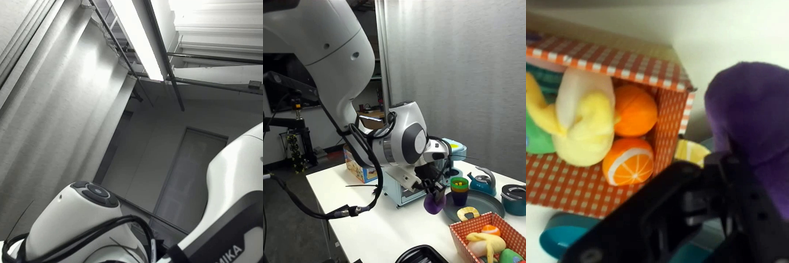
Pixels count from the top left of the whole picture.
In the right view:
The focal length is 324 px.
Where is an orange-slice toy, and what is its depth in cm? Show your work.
Position in the image: (628, 162)
Edges: (602, 164), (653, 158)
Span in pixels = √((653 - 602)² + (164 - 158)²) = 51 px
Actual span ≈ 5.1 cm
Distance = focal length · actual span / span in pixels = 324 · 5.1 / 51 = 32.4 cm
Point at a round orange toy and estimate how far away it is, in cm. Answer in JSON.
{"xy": [636, 111], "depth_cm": 32.6}
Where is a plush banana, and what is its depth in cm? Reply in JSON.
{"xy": [583, 144], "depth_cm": 27.4}
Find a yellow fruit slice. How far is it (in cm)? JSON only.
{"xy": [691, 152], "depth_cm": 27.2}
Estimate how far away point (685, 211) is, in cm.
11.7
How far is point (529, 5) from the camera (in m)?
0.314
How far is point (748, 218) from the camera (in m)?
0.088
